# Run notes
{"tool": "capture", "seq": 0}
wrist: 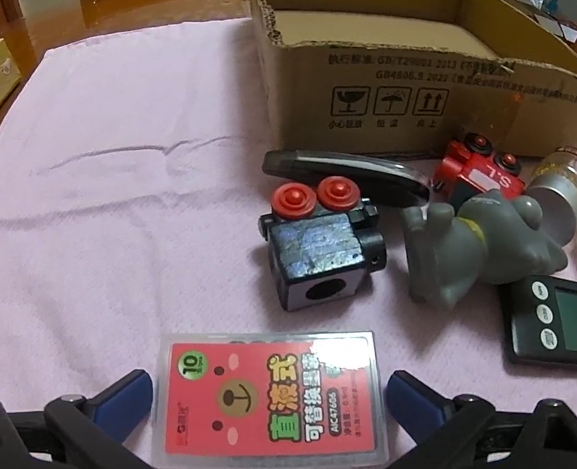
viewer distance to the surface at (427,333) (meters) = 0.163
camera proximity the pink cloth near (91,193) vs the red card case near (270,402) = red card case
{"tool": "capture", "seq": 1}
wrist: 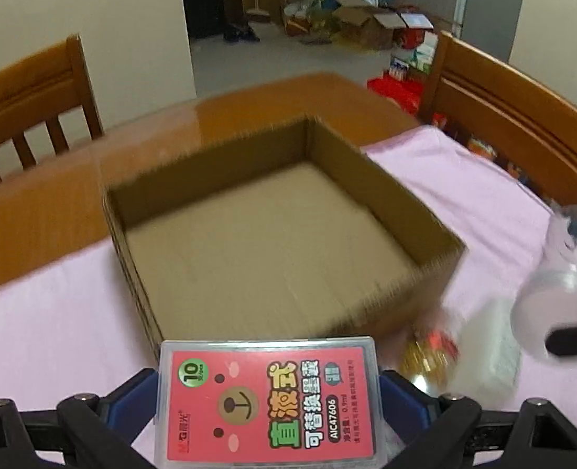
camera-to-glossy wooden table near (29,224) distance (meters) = 0.427
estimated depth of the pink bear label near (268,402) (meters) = 0.128
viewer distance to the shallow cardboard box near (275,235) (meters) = 0.390
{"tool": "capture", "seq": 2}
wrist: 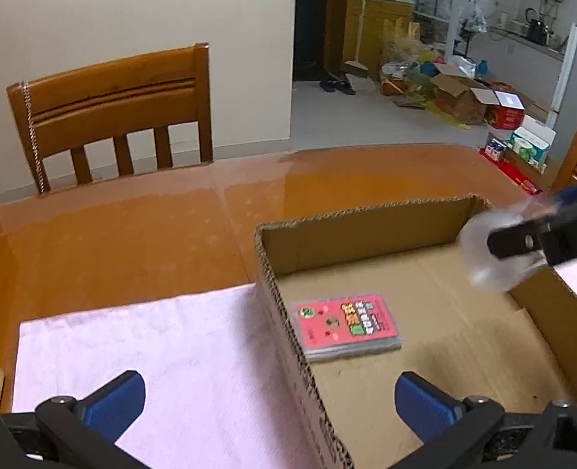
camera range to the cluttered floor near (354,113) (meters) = 2.826
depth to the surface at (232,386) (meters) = 0.279
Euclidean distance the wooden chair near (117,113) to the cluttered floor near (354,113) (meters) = 2.416
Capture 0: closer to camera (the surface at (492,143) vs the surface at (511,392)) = surface at (511,392)
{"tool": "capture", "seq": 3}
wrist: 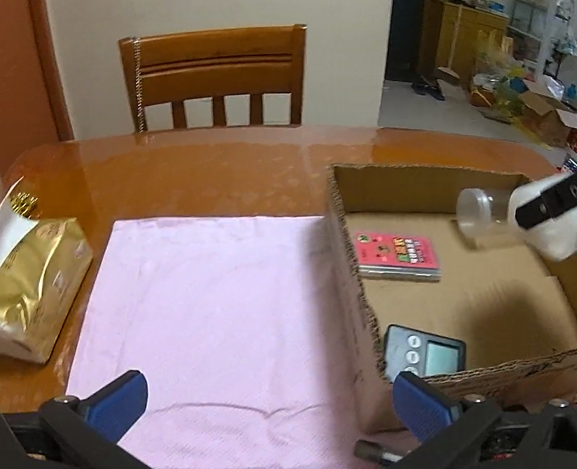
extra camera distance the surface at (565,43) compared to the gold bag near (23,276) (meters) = 2.780
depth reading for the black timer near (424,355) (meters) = 0.271
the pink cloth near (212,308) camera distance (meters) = 0.327
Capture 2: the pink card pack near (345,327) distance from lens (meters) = 0.300
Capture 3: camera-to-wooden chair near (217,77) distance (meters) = 0.764
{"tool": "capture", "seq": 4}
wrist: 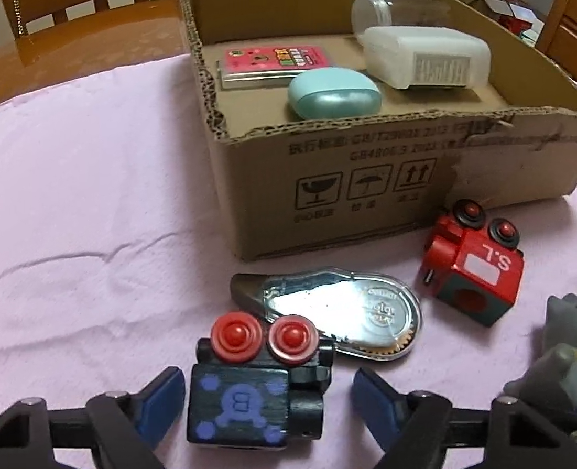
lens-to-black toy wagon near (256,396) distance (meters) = 0.120
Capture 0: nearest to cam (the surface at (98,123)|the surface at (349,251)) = surface at (349,251)
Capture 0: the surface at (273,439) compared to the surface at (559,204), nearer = surface at (273,439)
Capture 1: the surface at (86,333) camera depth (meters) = 0.319
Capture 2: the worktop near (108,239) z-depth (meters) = 0.409
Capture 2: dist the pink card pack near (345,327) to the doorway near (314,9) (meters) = 3.872
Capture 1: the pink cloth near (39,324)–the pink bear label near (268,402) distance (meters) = 0.311
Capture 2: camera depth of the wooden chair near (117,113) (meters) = 0.655
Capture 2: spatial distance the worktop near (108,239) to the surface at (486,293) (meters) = 0.411
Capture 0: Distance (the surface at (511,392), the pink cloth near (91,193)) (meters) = 0.245
